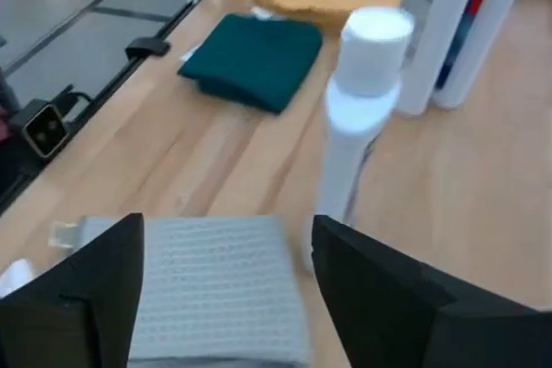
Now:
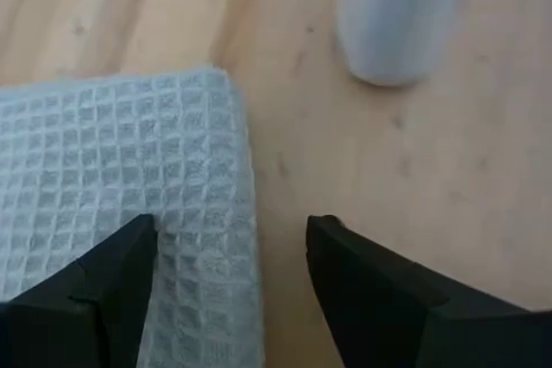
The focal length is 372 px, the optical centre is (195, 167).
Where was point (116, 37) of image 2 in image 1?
[198, 222]
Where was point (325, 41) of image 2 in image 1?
[295, 254]
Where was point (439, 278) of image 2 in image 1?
on the gripper
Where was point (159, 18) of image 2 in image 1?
[221, 219]
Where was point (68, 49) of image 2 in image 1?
[172, 220]
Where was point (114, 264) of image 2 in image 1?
on the gripper
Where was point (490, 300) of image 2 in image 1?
on the gripper
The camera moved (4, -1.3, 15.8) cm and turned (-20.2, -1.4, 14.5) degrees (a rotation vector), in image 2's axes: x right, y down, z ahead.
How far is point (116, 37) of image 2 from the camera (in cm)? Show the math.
In image 1: (198, 222)
Lens distortion: small
With the camera's turn undone = (198, 222) rotated by (20.2, 1.4, -14.5) degrees = (204, 87)
Disparity in x = 204 - 116 = 88 px
Pixels from centre = 204 - 195 = 9 px
Depth = (focal length * move right - pixels from centre * move ahead) / disparity = (372 * 4 - 9 * 15.8) / 88 = (1488 - 142.2) / 88 = 1345.8 / 88 = 15.3 cm
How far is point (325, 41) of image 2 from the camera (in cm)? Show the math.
In image 1: (295, 254)
Lens distortion: small
With the camera's turn undone = (295, 254) rotated by (20.2, 1.4, -14.5) degrees = (306, 94)
Disparity in y = 94 - 41 = 53 px
Pixels from centre = 94 - 167 = -73 px
Depth = (focal length * move down - pixels from centre * move ahead) / disparity = (372 * (-1.3) - (-73) * 15.8) / 53 = (-483.6 - (-1153.4)) / 53 = 669.8 / 53 = 12.6 cm
